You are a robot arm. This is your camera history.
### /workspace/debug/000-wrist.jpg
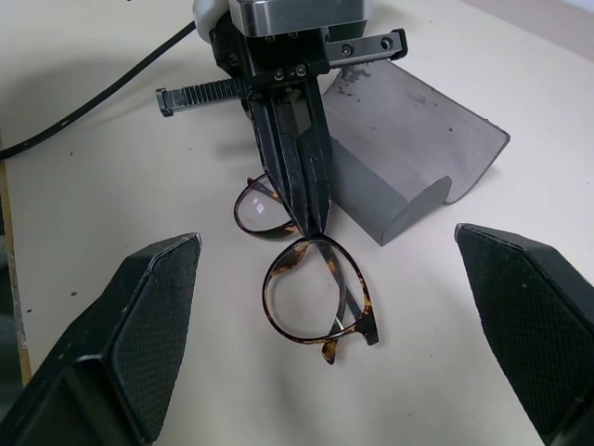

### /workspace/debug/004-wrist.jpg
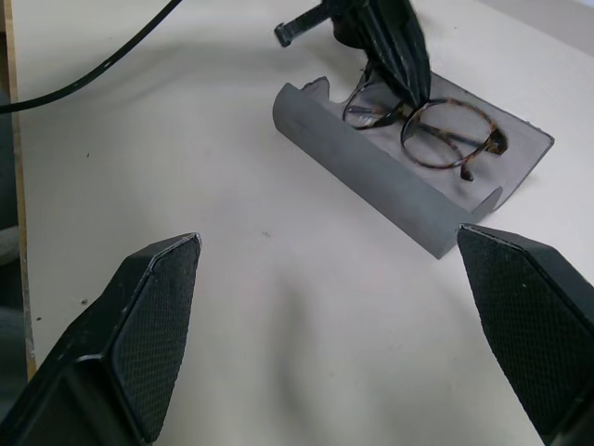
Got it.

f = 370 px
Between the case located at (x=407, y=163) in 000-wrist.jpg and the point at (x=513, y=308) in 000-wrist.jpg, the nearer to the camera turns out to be the point at (x=513, y=308) in 000-wrist.jpg.
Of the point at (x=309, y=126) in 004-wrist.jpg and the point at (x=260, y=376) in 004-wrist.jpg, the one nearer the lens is the point at (x=260, y=376) in 004-wrist.jpg.
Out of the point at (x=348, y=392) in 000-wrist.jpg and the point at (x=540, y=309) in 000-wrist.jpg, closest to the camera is the point at (x=540, y=309) in 000-wrist.jpg.
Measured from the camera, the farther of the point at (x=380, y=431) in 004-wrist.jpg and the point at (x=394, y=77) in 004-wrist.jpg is the point at (x=394, y=77) in 004-wrist.jpg.
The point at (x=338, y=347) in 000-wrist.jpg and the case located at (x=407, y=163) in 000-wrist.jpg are 13.4 centimeters apart.
